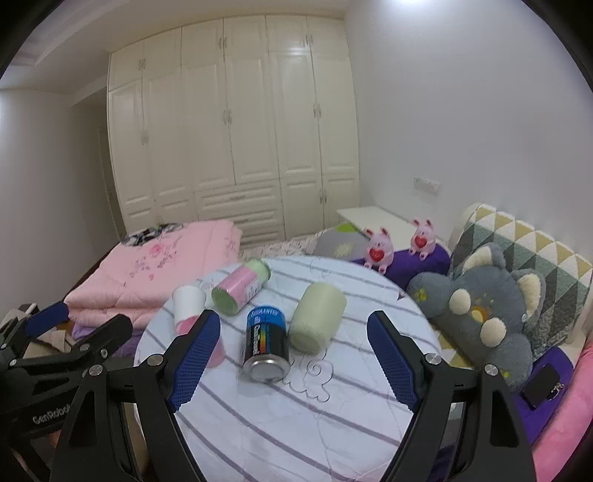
**From where this photo was taken, how far away is the point at column 444, row 370? Roughly is fine.**
The point at column 444, row 370 sits about 6 cm away.

**Need depth of the point at column 206, row 287 from the camera. Roughly is fine.**
Depth: 52 cm.

**Between the point at column 483, row 243 and the point at column 345, row 79, which is at greater depth?**
The point at column 345, row 79 is further away.

**Estimate the camera's range to the point at column 122, row 250. Roughly is fine.**
The camera is 120 cm from the point at column 122, row 250.

**Pick the nearer of the point at column 422, row 177 and the point at column 346, row 96.**
Closer: the point at column 422, row 177

**How much is the distance from the point at column 346, row 96 to the point at column 483, row 243? Roughly is fine.**
Close to 181 cm.

